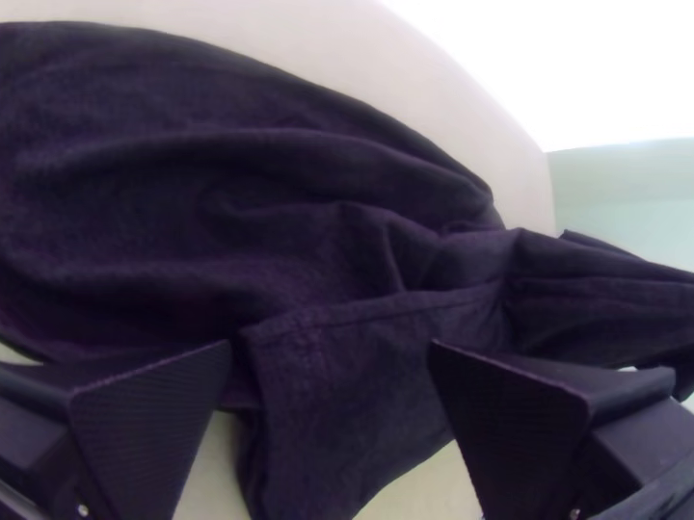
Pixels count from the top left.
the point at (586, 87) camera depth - 19 inches
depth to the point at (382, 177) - 7 inches
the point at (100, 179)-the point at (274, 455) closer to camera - the point at (100, 179)
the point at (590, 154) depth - 33 inches
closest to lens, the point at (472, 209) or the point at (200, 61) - the point at (200, 61)
